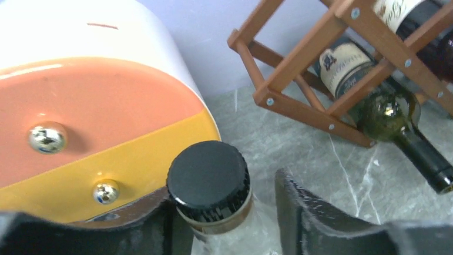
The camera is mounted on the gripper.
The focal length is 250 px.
The black cap at pixel [208, 185] is fixed in place; which horizontal direction should the dark bottle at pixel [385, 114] be shifted to reach it?
[A] left [B] right
Answer: A
Looking at the image, are the gripper's fingertips to the left or to the right of the rack at pixel [350, 13]?
[A] right [B] left
Answer: B
On screen, relative to the dark bottle, is the rack at pixel [350, 13] up or down?
[A] up [B] down
Answer: A
Judging by the image, which way, down or up, should the dark bottle go to reach the black cap at pixel [208, 185]?
[A] up [B] down
Answer: B
Looking at this image, if the gripper moves 20 centimeters forward, will the fingertips stop short of the rack at pixel [350, 13]?
[A] Yes [B] No
Answer: B
hey, quick one: if someone slid the rack at pixel [350, 13] over to the dark bottle, would it be getting closer to the camera or farther from it?
[A] farther [B] closer
Answer: A
